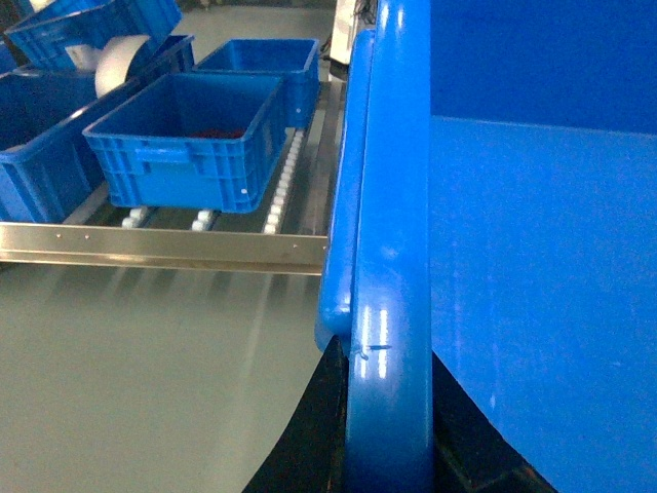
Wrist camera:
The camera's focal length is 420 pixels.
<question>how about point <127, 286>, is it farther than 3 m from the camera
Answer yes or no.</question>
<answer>no</answer>
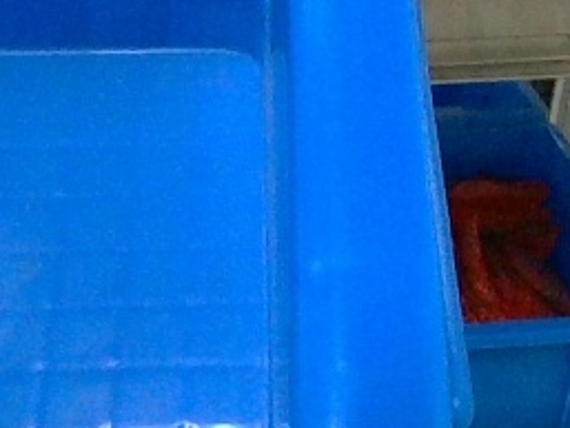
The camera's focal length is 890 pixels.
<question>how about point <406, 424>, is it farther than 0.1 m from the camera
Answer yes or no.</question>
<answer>no</answer>
